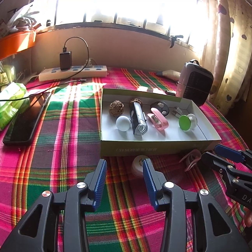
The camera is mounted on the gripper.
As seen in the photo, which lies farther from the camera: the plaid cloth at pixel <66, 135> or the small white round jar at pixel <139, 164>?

The plaid cloth

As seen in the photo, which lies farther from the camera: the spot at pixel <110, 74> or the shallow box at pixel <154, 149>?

The spot at pixel <110, 74>

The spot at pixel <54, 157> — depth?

14.8 cm

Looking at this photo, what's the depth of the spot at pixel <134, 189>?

13.7 cm

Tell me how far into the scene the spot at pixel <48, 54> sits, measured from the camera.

38.8 cm

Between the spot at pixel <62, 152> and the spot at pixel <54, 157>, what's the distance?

1.4 cm

